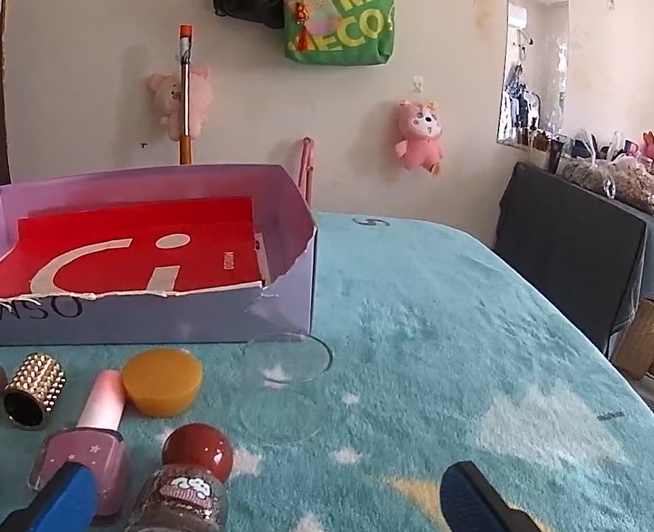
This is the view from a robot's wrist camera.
- How far does the spot at pixel (26, 173) lie from the point of view of this shot?
- 118.3 cm.
- Give me the depth of the spot at pixel (350, 20).
- 103.8 cm.
- Distance of the spot at pixel (583, 229) from the lens?
- 105.1 cm.
- Depth to the spot at pixel (43, 384), please.
- 14.8 cm.
- depth of the spot at pixel (403, 1)
- 117.5 cm.
- Give me the range from the camera to the spot at pixel (250, 219).
- 41.0 cm.
